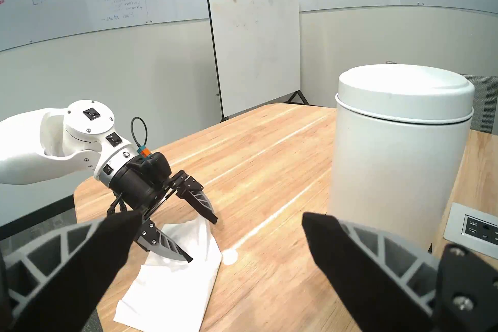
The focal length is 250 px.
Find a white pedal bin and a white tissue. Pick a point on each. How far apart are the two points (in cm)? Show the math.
White pedal bin: pixel (393, 147), depth: about 25.4 cm
White tissue: pixel (170, 301), depth: about 33.6 cm
Difference across the image: about 34.0 cm
Depth difference = 33.6 - 25.4 = 8.2 cm
Straight-line distance = sqrt(difference across the image^2 + depth difference^2) = sqrt(34.0^2 + 8.2^2) = 35.0 cm
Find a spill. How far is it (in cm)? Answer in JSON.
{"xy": [228, 256], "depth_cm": 40.1}
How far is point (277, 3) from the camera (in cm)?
236.8
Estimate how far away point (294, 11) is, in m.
2.562
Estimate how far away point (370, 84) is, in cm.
25.7
